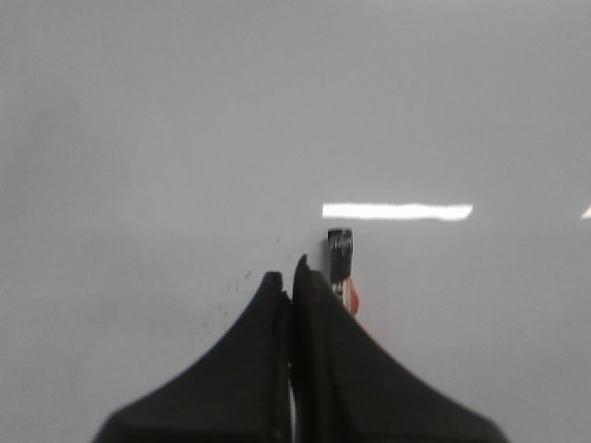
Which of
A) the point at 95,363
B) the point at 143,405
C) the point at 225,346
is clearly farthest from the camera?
the point at 95,363

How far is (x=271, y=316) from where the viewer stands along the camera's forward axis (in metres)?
0.098

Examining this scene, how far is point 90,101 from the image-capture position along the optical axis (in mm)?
416

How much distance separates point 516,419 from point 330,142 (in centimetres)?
29.3

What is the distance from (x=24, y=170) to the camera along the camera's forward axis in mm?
412

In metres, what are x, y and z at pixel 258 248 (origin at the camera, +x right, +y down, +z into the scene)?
(-0.035, 0.043, 0.409)

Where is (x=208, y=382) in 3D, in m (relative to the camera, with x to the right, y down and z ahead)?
(-0.013, 0.027, 0.069)

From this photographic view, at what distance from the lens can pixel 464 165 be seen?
0.413m

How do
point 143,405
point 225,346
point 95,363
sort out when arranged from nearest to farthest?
1. point 143,405
2. point 225,346
3. point 95,363

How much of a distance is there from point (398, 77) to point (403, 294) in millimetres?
199

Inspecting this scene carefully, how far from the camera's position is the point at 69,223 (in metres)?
0.410

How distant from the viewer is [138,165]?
414 mm

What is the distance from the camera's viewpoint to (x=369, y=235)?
40.9 centimetres

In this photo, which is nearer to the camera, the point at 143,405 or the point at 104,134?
the point at 143,405

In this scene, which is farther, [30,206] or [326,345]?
[30,206]

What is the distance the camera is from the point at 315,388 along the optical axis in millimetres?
76

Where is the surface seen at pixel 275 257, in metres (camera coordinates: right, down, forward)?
(-0.019, 0.051, 0.409)

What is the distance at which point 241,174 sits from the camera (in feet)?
1.357

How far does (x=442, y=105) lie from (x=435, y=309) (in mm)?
185

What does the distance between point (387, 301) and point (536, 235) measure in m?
0.146

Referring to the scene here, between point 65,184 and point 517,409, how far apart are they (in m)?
0.448

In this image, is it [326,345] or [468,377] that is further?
[468,377]

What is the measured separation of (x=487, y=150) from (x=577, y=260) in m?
0.126
